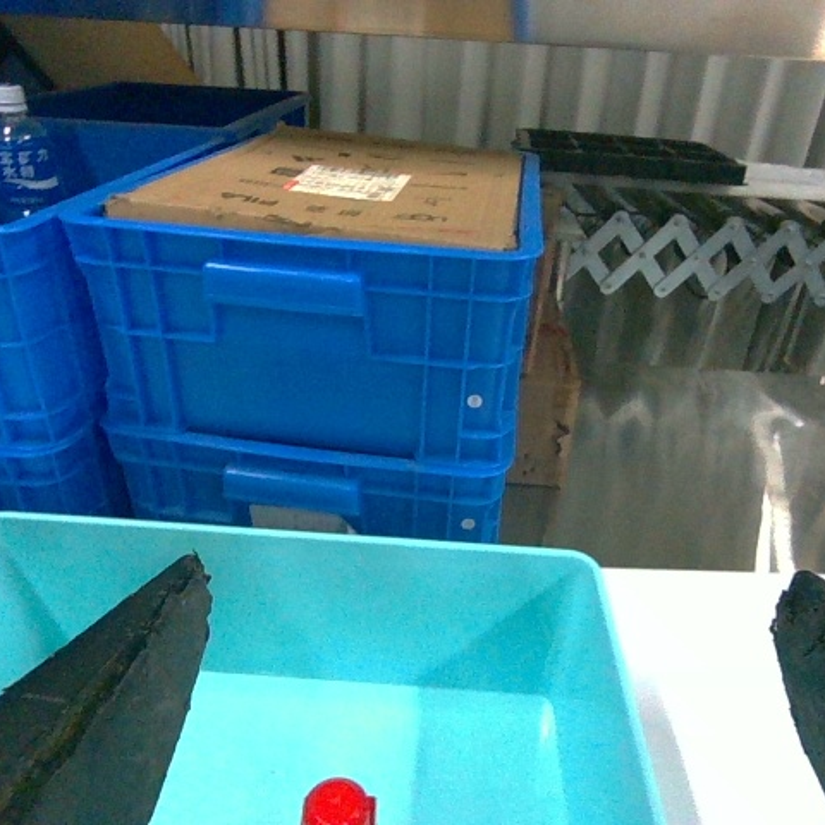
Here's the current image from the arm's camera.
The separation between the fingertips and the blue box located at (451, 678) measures 12 inches.
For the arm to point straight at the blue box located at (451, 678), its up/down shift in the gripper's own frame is 10 inches down.
